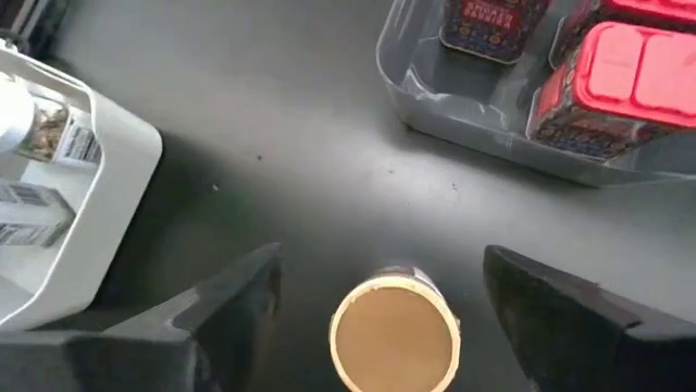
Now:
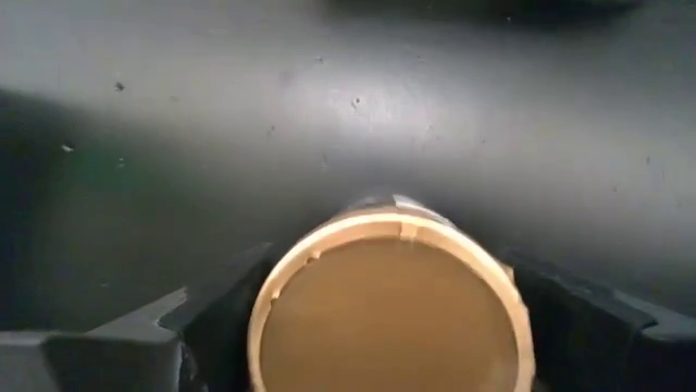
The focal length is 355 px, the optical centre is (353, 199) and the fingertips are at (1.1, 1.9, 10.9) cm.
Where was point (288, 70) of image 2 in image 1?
[369, 173]
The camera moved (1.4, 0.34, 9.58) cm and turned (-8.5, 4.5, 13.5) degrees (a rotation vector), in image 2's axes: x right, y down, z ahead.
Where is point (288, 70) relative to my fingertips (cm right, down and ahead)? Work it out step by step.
Match in image 1: (369, 173)
Lens distortion: small
Without the rotation = (369, 173) rotated by (8.5, -4.5, -13.5) degrees = (328, 120)
Shift in y = 120 - 70 = 50 px
Pixels from centre = 120 - 199 = -79 px
Depth = (focal length * move down - pixels from centre * move ahead) / shift = (355 * 0.34 - (-79) * 9.58) / 50 = (120.7 - (-756.82)) / 50 = 877.52 / 50 = 17.6 cm
Right of the camera = (x - centre x) * depth / focal length = (288 - 353) * 17.6 / 355 = -3.2 cm
Down from the camera = (y - centre y) * depth / focal length = (70 - 199) * 17.6 / 355 = -6.4 cm
Offset = (right, down, depth) - fingertips = (-3.2, -6.4, 17.6) - (1.1, 1.9, 10.9) = (-4.3, -8.3, 6.7) cm
Between the fingers? no
